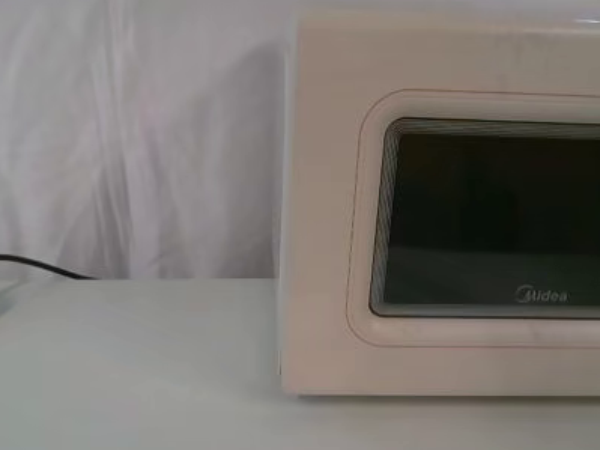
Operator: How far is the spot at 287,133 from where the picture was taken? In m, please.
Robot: 0.340 m.
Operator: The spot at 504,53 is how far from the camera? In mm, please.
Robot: It's about 333 mm away.
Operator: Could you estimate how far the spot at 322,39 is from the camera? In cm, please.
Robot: Somewhere near 32.4 cm.
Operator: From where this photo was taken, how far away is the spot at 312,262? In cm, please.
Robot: It's about 36.1 cm away.
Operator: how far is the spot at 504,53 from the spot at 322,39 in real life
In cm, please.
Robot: I'd say 9.9 cm.
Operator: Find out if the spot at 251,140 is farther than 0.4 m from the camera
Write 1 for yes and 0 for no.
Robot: 1
